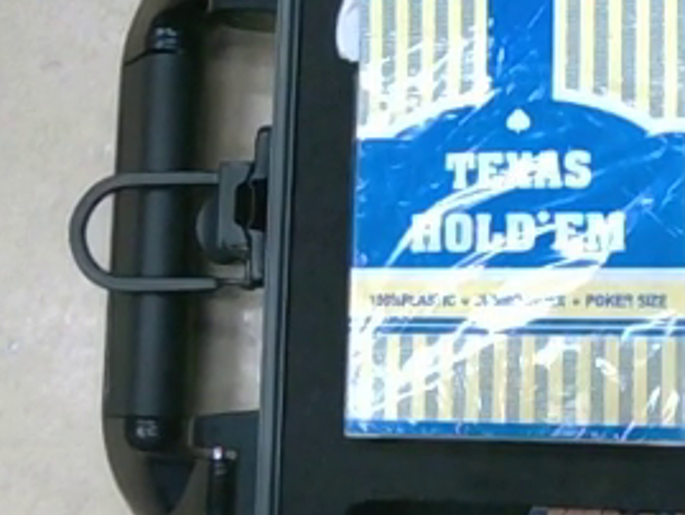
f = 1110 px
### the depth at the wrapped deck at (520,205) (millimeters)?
209 millimeters.

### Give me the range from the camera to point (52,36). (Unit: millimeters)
Close to 313 millimeters.

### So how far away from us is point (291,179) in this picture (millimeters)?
233 millimeters or so.

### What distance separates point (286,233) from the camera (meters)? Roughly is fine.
I'd estimate 0.23 meters.

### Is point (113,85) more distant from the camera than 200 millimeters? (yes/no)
yes

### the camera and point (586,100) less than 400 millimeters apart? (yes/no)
yes

